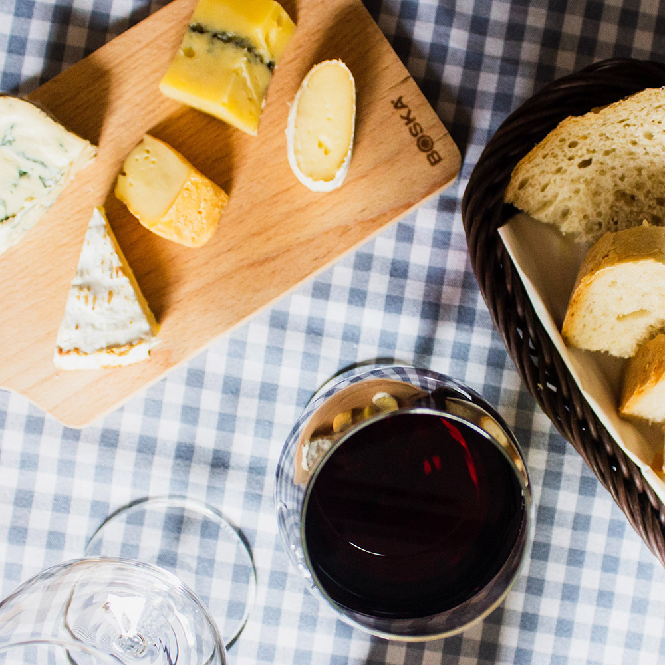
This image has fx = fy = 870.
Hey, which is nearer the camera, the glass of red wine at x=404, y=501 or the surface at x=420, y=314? the glass of red wine at x=404, y=501
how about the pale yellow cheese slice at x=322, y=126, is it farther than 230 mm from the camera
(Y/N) Y
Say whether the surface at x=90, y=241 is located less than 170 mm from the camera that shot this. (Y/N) N
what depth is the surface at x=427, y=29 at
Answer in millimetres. 369 mm
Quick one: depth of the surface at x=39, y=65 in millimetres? 370 mm
